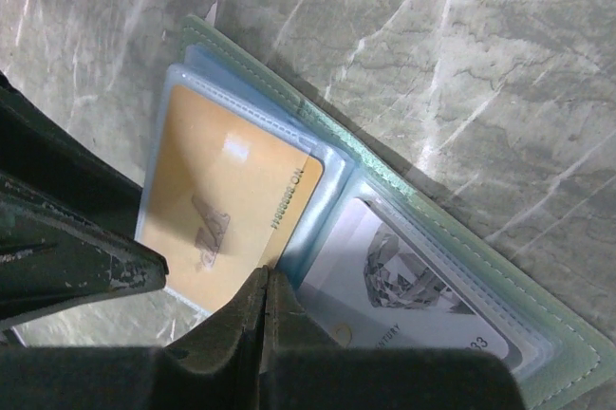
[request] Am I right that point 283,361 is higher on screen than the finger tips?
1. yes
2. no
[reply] 2.
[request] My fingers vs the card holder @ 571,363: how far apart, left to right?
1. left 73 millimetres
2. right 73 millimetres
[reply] 2.
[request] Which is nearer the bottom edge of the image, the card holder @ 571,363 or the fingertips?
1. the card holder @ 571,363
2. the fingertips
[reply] 1.
